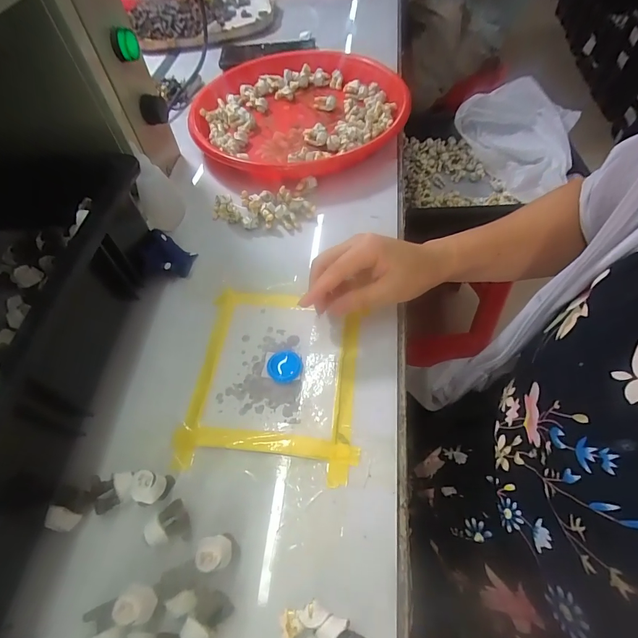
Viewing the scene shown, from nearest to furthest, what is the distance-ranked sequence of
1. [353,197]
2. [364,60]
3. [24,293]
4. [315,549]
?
1. [315,549]
2. [24,293]
3. [353,197]
4. [364,60]

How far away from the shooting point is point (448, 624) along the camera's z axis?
1.088 feet

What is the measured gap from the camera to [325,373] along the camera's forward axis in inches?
12.69

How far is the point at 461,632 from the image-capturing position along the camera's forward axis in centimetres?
32.6

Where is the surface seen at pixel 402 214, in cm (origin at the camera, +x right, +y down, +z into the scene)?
(9.7, -12.2, 43.8)

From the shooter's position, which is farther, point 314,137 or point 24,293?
point 314,137

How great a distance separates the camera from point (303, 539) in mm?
257

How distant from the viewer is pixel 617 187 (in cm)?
29.0

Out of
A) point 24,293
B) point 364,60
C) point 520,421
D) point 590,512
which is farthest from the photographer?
point 364,60

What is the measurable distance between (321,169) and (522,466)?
0.37m

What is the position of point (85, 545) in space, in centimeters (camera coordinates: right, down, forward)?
(-15.8, 15.4, 25.5)

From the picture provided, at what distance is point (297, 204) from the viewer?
42.9cm

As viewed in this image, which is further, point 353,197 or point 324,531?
point 353,197

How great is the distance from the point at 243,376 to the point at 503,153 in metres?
0.79

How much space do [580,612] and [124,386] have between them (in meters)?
0.35

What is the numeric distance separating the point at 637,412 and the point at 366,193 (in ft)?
1.28

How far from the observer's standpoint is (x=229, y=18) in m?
0.79

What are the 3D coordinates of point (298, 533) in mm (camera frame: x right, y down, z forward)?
(-14, 148, 258)

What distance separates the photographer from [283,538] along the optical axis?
0.844 ft

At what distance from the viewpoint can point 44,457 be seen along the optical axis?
277 millimetres

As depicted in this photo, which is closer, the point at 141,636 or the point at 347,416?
the point at 141,636

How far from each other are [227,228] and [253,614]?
13.91 inches

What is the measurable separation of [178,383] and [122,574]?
5.42 inches
